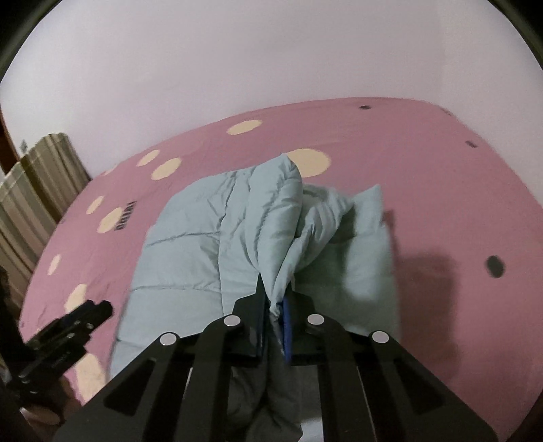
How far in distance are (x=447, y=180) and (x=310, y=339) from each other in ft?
1.301

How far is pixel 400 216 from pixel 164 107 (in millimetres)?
763

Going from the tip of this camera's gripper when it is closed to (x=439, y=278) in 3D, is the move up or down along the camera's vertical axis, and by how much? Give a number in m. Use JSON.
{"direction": "down", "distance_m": 0.030}

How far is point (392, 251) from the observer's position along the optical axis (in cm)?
23.2

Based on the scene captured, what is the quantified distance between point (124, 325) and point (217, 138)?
0.500m

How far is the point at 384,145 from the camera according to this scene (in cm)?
37.6

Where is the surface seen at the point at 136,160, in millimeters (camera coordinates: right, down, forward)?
(-515, -241, 621)

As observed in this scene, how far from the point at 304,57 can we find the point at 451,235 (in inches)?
23.59

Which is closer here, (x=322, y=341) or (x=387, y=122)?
(x=322, y=341)

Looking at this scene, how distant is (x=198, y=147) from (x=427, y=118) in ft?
2.257

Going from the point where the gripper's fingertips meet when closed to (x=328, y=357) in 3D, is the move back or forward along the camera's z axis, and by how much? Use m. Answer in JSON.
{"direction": "back", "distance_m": 0.073}

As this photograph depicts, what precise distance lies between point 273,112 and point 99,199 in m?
0.655

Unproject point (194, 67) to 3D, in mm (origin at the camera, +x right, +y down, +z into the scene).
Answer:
(-250, -493, 476)

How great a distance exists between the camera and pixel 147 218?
384 millimetres

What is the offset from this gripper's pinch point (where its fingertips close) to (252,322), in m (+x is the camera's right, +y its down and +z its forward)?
(-0.010, 0.003, -0.052)

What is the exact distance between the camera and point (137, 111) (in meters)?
0.559

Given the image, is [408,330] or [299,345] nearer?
[299,345]

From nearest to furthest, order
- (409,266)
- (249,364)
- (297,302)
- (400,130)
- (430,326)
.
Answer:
1. (249,364)
2. (297,302)
3. (430,326)
4. (409,266)
5. (400,130)

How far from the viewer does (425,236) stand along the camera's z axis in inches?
9.09

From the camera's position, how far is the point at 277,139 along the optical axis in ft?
1.502

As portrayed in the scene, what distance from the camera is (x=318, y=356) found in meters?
0.063

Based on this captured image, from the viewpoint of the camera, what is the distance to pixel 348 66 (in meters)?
0.480

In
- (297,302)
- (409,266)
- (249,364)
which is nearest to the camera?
(249,364)

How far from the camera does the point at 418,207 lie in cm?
26.3

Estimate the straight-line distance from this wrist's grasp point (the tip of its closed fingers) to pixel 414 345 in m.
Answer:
0.173

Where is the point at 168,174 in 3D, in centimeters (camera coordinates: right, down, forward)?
(-27.4, -13.1, 47.4)
